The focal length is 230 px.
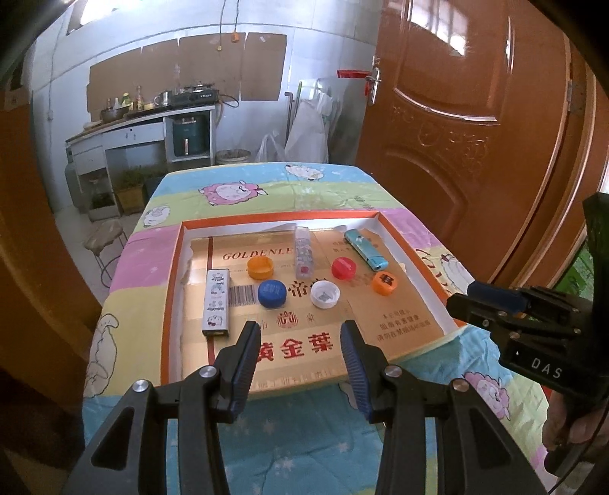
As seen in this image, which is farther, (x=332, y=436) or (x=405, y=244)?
(x=405, y=244)

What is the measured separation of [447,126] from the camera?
0.51 m

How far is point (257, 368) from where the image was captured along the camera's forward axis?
18.8cm

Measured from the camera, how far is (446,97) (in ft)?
1.54

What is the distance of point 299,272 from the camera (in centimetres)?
26.5

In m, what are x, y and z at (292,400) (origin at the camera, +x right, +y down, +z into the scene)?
(-0.008, 0.111, 0.171)

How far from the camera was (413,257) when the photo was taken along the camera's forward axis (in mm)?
290

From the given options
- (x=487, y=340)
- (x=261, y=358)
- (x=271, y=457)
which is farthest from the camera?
(x=487, y=340)

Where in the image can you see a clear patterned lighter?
[303,253]

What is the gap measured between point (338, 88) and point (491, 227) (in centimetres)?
187.8

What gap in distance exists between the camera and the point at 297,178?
49.9 centimetres

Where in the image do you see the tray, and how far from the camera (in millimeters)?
(173, 289), 212 millimeters

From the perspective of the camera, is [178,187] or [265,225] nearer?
[265,225]

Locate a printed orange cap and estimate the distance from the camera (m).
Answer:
(385, 283), 0.261 m

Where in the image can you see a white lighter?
[217, 301]

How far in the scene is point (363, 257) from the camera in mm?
306

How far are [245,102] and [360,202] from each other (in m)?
1.71

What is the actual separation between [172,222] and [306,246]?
0.22 meters

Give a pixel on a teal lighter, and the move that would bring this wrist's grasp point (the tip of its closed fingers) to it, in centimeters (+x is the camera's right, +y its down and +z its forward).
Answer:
[365, 253], offset (8.5, -5.2, 17.3)

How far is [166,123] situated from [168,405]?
5.449 feet

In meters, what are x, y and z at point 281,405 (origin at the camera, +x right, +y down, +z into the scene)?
(-0.017, 0.113, 0.167)

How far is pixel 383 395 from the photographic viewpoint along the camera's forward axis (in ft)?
0.23
